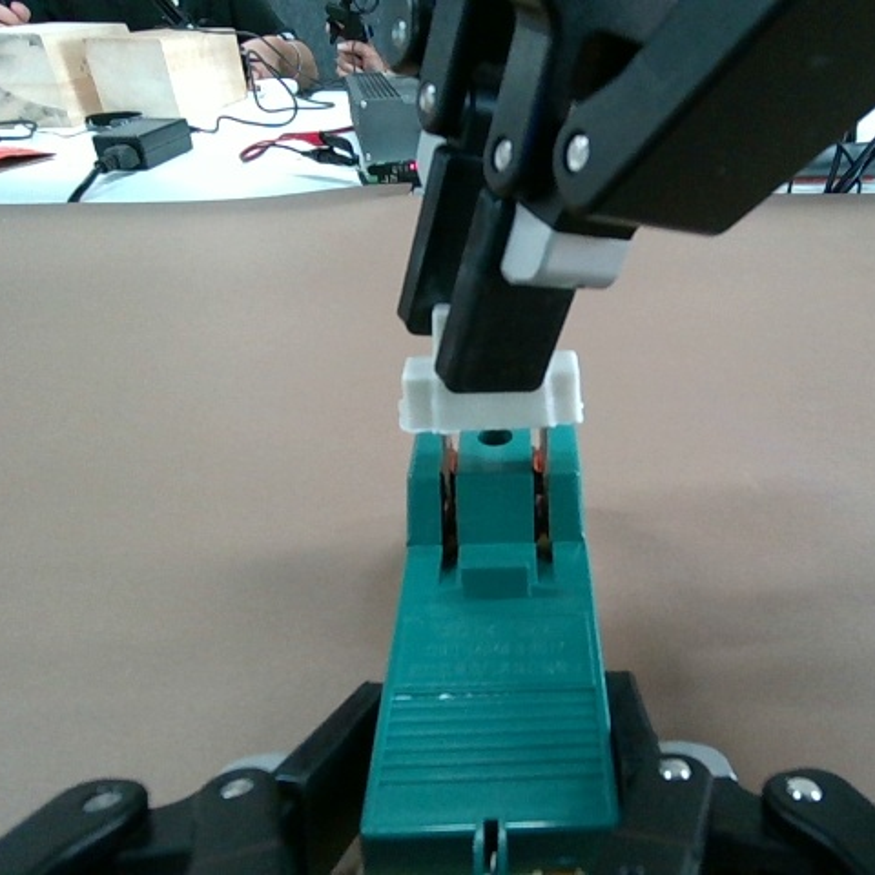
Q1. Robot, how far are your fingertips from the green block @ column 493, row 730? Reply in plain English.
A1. About 4.6cm from the green block @ column 493, row 730.

